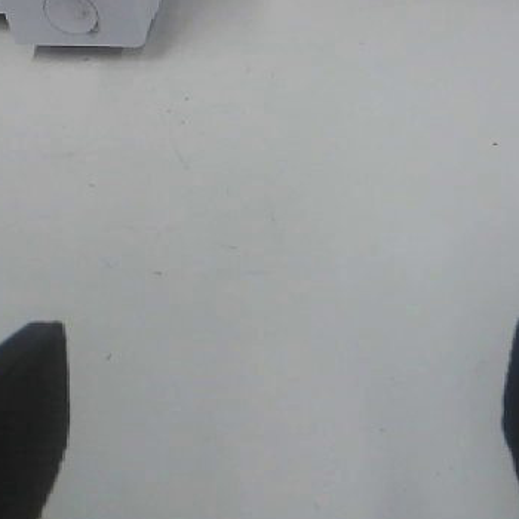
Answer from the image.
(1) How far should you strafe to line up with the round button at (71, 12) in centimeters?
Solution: 13.6cm left.
